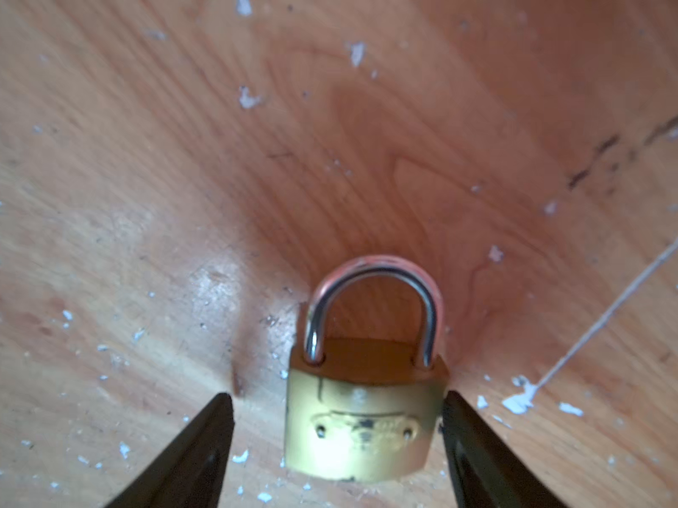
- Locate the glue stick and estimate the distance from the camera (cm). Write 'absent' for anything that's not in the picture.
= absent
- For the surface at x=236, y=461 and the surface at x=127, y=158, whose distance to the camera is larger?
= surface at x=236, y=461
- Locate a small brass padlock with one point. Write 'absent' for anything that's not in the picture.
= x=364, y=430
